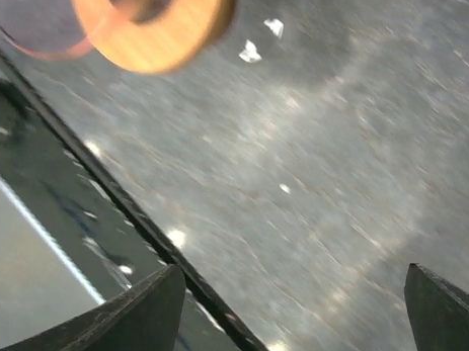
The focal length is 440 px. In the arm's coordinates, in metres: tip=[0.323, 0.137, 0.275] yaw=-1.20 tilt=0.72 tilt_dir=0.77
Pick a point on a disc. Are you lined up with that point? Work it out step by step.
Disc: pixel (150, 48)
Spot straight below the gripper: (392, 177)
Error right in the picture ≈ -0.141 m
Error up in the picture ≈ 0.099 m
Picture right, in the arm's axes = (cos(yaw), sin(yaw)) = (cos(-1.20), sin(-1.20)) = (0.362, -0.932)
Picture up, in the arm's axes = (-sin(yaw), cos(yaw)) = (0.932, 0.362)
Move = error right * picture right + error up * picture up = -0.141 * (0.362, -0.932) + 0.099 * (0.932, 0.362) = (0.041, 0.167) m
Goal = tip + move = (0.323, 0.137) + (0.041, 0.167) = (0.364, 0.304) m
Distance to move = sqrt(0.041^2 + 0.167^2) = 0.172 m
Lined up (within 0.02 m)? 0.172 >= 0.02, so no
